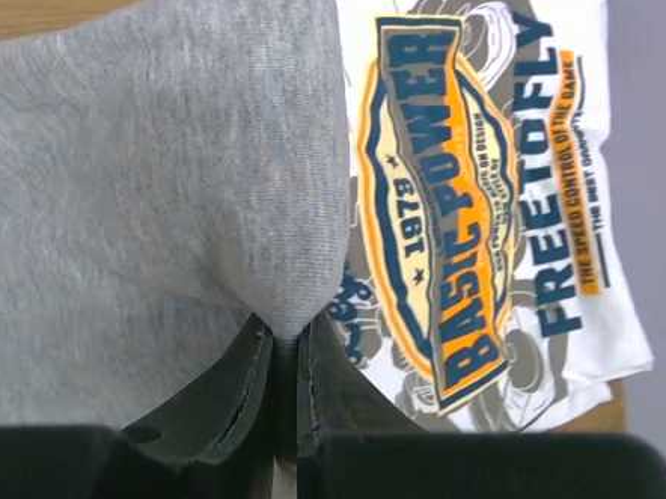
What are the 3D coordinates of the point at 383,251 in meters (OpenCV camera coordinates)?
(0.022, 0.001, 0.259)

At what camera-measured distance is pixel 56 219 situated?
0.563 feet

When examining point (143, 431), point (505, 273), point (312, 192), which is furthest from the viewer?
point (505, 273)

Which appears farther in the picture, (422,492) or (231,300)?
(231,300)

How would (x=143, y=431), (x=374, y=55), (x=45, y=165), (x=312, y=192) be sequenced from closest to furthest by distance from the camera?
1. (x=143, y=431)
2. (x=312, y=192)
3. (x=45, y=165)
4. (x=374, y=55)

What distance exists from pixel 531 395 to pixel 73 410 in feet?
0.772

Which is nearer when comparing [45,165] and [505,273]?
[45,165]

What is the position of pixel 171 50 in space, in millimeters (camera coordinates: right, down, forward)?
(-38, -47, 138)

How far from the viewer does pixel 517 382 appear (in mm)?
316

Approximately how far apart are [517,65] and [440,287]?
0.137 meters

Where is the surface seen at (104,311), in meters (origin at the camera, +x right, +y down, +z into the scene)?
(-0.066, 0.018, 0.171)

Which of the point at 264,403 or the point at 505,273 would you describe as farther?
the point at 505,273

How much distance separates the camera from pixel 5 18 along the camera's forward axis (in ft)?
0.676

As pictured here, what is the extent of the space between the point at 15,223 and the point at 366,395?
0.136m

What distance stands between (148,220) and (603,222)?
27.2cm

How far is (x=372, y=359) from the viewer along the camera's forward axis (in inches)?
9.93

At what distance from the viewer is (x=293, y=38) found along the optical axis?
13.1 cm

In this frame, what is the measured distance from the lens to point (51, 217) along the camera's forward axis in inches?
6.77

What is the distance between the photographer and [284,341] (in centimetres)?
12.7

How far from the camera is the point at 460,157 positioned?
302 mm

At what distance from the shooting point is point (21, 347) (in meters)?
0.176

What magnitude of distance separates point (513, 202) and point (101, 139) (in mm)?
239

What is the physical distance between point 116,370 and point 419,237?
0.150 meters
